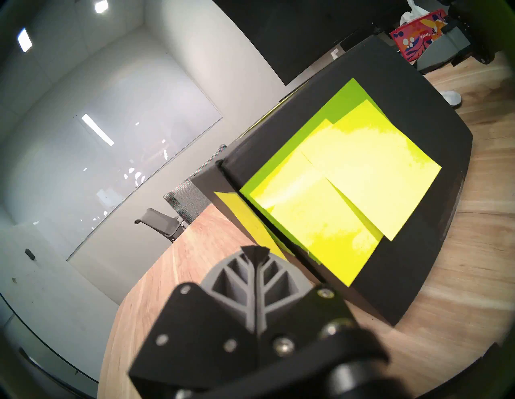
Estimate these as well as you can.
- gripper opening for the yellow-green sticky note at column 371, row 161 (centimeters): 7.6
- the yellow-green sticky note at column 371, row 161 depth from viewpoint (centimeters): 12.2
